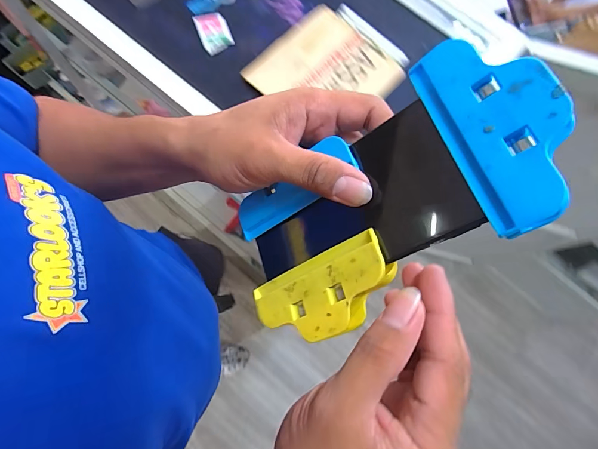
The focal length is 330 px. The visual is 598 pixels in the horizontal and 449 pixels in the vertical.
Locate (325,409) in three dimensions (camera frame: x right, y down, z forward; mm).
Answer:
(12, 84, 151)

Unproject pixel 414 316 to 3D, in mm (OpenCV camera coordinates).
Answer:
(56, 45, 162)

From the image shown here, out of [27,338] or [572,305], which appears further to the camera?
[572,305]

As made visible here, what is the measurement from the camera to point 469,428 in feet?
4.09

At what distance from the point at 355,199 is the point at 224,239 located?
124.9cm

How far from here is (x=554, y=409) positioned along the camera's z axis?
128.9 cm

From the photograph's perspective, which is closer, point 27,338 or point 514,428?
point 27,338

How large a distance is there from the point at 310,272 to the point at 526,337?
61.60 inches

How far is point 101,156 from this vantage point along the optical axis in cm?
27.9

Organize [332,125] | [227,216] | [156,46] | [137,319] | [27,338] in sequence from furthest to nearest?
[227,216] > [156,46] > [137,319] > [332,125] > [27,338]

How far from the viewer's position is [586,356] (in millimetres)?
1328

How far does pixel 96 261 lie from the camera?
21.0 centimetres

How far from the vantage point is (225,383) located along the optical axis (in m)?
1.23

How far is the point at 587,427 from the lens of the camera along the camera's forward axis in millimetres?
1248

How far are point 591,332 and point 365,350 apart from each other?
168.9cm

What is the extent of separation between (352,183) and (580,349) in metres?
1.68

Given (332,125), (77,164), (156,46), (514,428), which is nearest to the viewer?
(332,125)

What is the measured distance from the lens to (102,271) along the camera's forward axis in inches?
8.39

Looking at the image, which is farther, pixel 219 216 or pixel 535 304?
pixel 535 304

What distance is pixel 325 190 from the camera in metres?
0.19

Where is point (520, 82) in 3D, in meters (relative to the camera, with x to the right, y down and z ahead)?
(0.096, -0.062, 0.144)

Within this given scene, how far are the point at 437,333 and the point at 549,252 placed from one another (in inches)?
49.80

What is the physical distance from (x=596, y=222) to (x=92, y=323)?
1.10 m
